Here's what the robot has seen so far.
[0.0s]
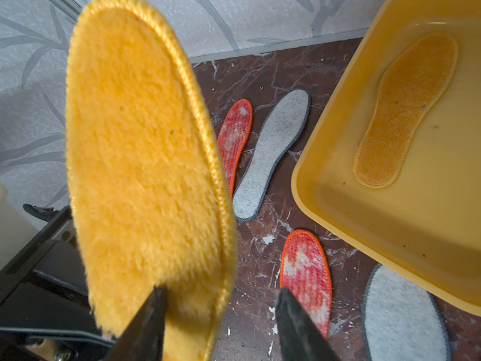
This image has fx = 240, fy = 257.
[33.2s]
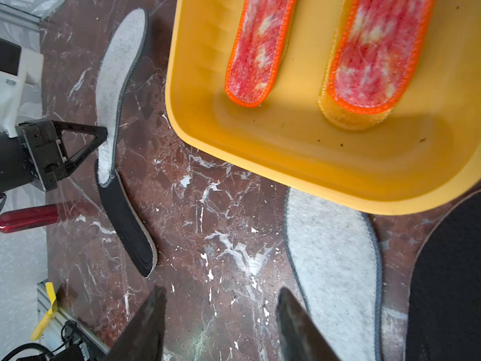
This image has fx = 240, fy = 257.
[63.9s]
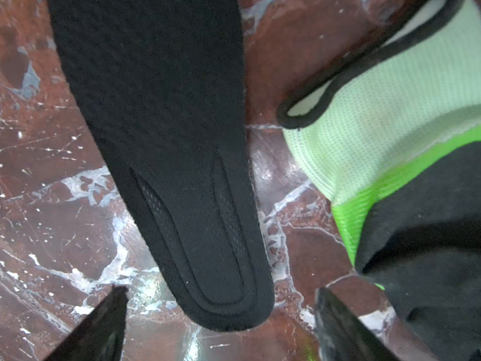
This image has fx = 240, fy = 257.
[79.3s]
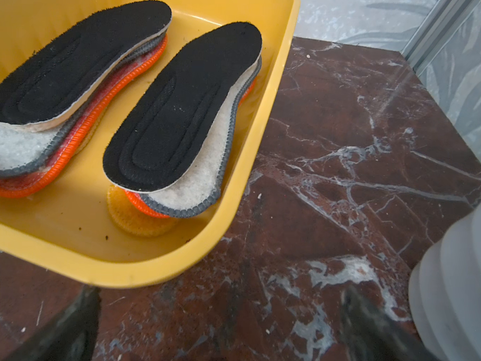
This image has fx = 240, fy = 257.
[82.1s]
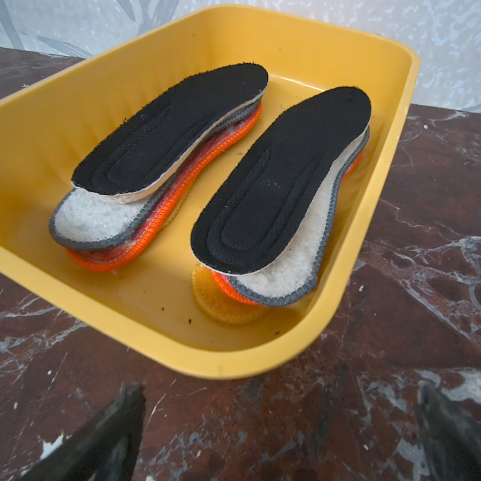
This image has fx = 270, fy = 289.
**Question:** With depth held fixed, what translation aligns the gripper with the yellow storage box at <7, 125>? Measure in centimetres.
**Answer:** 18.4 cm to the left and 7.2 cm up

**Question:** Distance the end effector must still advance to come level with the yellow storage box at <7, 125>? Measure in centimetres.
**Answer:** Approximately 13.1 cm

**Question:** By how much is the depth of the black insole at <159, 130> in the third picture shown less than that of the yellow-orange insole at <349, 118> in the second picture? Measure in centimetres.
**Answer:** 9.4 cm

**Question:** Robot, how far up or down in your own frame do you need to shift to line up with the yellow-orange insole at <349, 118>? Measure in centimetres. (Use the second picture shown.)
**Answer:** 2.6 cm up

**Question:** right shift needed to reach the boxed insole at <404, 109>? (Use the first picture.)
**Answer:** Yep

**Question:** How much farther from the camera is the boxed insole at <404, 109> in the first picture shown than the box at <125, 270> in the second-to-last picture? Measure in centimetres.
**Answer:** 25.3 cm

